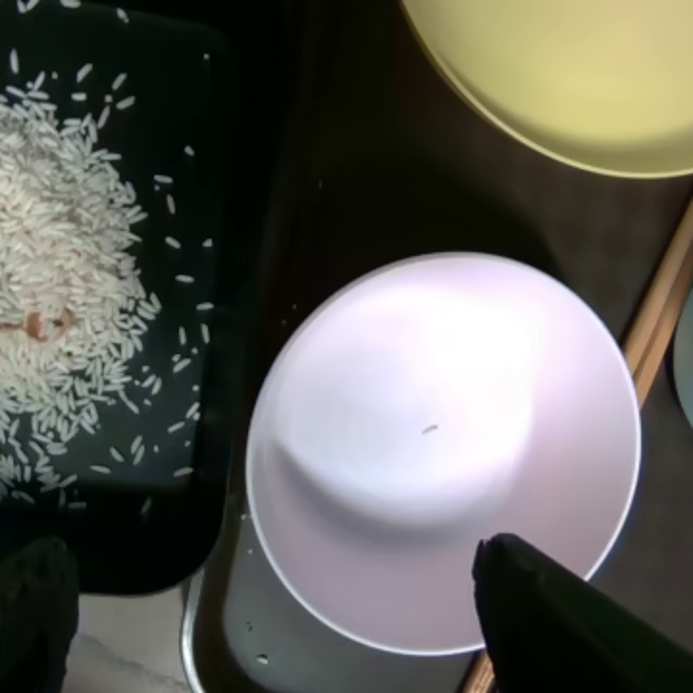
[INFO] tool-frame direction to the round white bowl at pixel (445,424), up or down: down
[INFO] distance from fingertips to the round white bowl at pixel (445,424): 15cm
